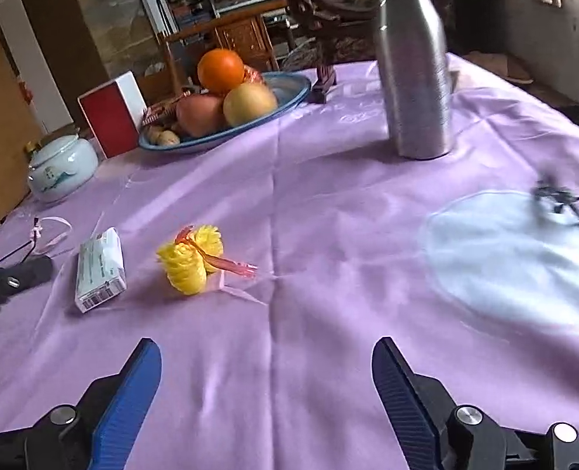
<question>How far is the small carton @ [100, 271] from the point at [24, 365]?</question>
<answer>11.2 cm</answer>
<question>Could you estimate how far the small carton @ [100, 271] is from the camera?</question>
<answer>28.2 cm</answer>
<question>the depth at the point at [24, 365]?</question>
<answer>23.1 cm</answer>
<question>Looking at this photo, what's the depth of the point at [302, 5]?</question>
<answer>49.2 cm</answer>
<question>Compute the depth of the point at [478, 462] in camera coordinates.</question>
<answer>5.7 cm</answer>
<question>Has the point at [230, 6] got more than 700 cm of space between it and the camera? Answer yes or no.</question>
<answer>No</answer>
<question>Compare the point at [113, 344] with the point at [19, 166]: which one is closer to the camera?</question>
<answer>The point at [113, 344]</answer>
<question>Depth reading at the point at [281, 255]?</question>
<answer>27.8 cm</answer>
